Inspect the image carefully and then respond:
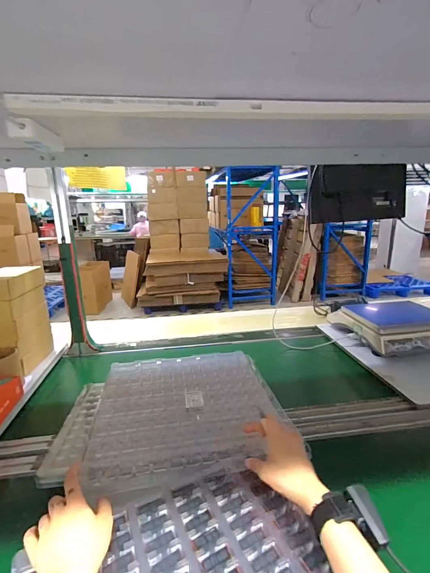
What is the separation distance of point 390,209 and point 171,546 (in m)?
1.246

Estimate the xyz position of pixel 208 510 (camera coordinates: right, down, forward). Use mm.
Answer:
(-10, 334, 447)

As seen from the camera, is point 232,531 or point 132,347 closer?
point 232,531

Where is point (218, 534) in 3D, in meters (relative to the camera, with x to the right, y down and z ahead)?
(0.005, 0.343, 0.415)

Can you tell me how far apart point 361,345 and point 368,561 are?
78.0 cm

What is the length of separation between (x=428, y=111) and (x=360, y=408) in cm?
68.1

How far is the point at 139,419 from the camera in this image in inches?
24.85

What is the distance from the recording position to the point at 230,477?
499mm

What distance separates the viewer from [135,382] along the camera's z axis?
0.774 m

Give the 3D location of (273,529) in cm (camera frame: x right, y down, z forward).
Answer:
(8.3, 34.4, 42.5)

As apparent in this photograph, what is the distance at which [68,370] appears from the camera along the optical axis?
1.037m

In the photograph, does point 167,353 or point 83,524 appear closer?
point 83,524

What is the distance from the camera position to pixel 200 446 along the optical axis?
0.564 metres

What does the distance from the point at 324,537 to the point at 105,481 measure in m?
0.328

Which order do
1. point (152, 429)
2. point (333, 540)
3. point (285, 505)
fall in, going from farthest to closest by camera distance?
point (152, 429), point (285, 505), point (333, 540)

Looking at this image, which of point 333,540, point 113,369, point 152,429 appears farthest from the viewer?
point 113,369

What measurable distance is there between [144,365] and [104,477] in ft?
1.356

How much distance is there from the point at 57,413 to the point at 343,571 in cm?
81.5

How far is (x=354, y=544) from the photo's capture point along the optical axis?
14.19 inches

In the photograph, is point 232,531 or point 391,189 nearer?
point 232,531

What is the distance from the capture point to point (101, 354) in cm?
109.3

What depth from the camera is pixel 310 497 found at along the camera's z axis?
1.318 ft

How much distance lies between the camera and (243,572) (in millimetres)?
372
